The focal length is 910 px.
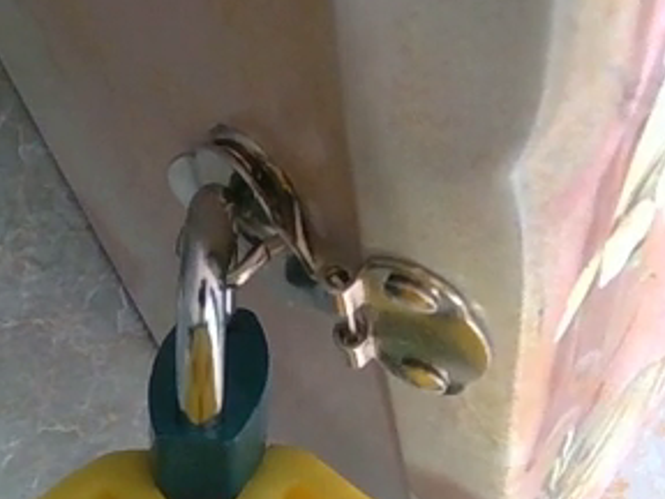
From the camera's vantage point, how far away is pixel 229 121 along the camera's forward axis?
0.284 feet

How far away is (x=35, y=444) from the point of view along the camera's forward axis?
179mm

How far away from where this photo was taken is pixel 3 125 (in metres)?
0.13

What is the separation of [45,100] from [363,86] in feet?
0.23

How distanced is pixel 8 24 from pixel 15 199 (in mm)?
37

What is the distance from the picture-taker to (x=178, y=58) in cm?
8.5

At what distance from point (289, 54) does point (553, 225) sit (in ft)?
0.08

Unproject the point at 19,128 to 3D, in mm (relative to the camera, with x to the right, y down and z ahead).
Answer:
(-48, -19, 135)

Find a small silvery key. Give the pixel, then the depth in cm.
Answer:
(419, 324), 8.6 cm

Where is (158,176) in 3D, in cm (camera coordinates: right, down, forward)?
(-2.2, -0.9, 11.3)

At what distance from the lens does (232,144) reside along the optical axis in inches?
3.37

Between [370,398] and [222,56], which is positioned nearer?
[222,56]

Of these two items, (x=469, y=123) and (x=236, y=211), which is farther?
(x=236, y=211)

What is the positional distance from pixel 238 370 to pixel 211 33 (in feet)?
0.10

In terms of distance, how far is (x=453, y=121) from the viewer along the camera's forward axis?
6.5 centimetres

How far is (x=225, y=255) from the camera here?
0.08 meters

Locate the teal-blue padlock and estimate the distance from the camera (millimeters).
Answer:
(211, 416), 80 millimeters

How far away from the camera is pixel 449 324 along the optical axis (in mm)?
83

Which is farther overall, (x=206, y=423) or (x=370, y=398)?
(x=370, y=398)
